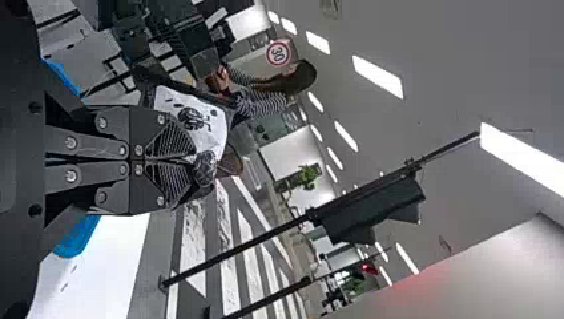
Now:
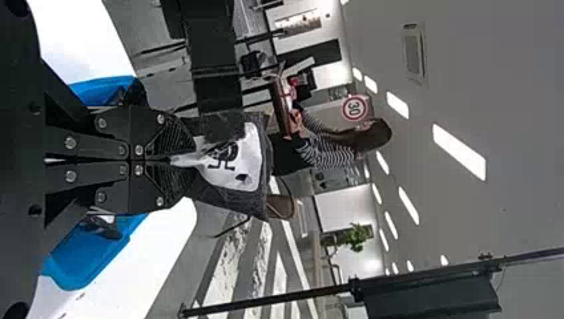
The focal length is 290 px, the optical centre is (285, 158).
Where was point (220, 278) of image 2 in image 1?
[189, 245]
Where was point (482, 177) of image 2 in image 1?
[400, 96]
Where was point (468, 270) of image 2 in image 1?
[398, 175]
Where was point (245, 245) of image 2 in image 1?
[204, 210]
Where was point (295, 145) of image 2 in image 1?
[230, 102]
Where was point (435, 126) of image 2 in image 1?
[355, 57]
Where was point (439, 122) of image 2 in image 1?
[358, 53]
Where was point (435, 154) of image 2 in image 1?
[359, 83]
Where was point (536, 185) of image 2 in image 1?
[441, 93]
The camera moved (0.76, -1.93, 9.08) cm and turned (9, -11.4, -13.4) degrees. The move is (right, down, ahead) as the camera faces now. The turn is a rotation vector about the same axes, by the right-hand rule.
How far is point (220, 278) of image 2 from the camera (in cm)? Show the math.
Same point in image 1: (189, 245)
Lens distortion: small
With the camera's turn undone = (189, 245) rotated by (-9, 11.4, 13.4) degrees = (223, 272)
Disparity in y = 272 - 278 = -6 px, too small to triangulate
Depth by eye ≈ 252.5 cm
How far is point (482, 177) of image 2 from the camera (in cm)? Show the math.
Same point in image 1: (400, 96)
Lens distortion: small
With the camera's turn undone = (400, 96) rotated by (-9, 11.4, 13.4) degrees = (478, 176)
Disparity in x = 478 - 482 = -4 px, too small to triangulate
Depth by eye ≈ 315.6 cm
